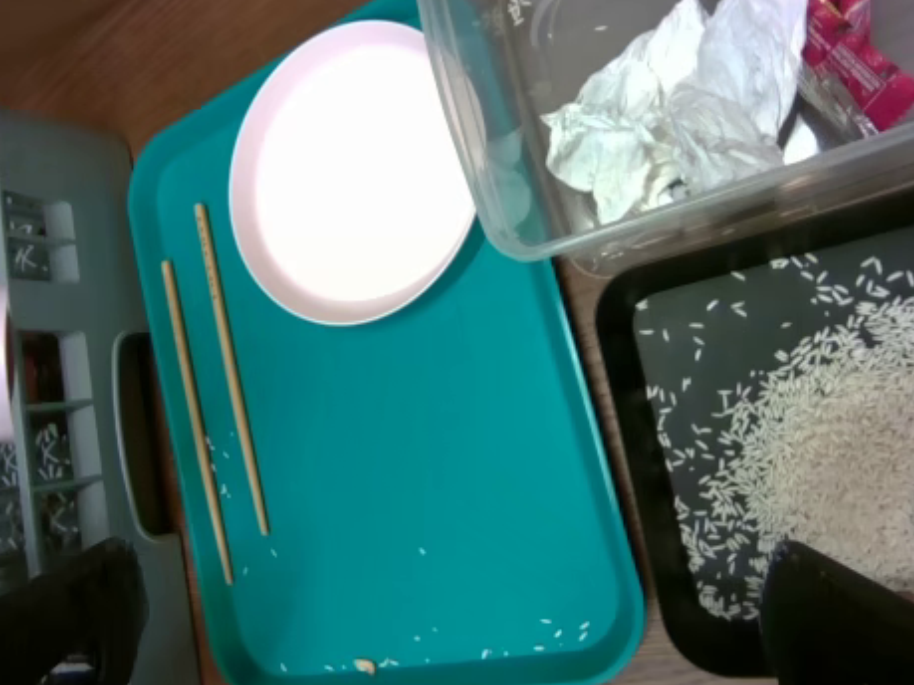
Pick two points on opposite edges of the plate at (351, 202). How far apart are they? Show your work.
Physical size ≈ 18.2 cm
Edge pixels: (301, 46), (382, 315)
Size in the image = √((382 - 301)² + (315 - 46)²) = 281 px
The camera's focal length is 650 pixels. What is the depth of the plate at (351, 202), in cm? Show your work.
Distance = focal length · physical size / size in the image = 650 · 18.2 / 281 = 42.1 cm
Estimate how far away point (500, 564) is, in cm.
36.1
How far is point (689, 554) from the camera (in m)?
0.316
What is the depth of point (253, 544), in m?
0.443
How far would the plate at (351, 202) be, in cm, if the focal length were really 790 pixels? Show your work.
Distance = focal length · physical size / size in the image = 790 · 18.2 / 281 = 51.2 cm
